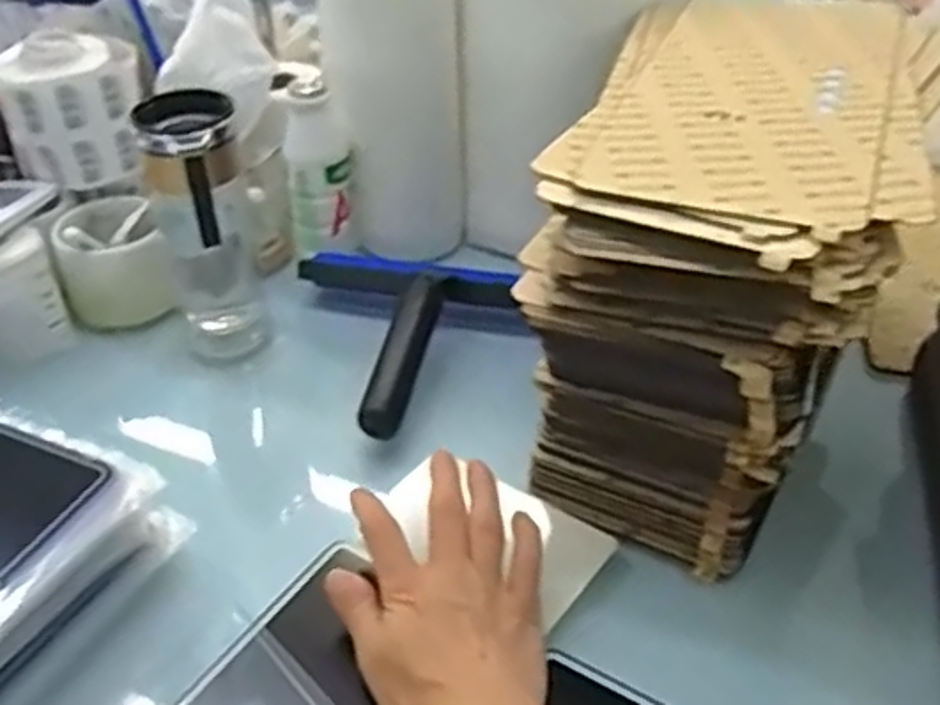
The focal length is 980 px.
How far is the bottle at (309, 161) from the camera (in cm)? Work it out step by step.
Edge pixels: (303, 65), (326, 251)
True span ≈ 14.4 cm
Span in pixels = √((326 - 303)² + (251 - 65)²) = 187 px
Distance = focal length × true span / span in pixels = 980 × 14.4 / 187 = 75.5 cm
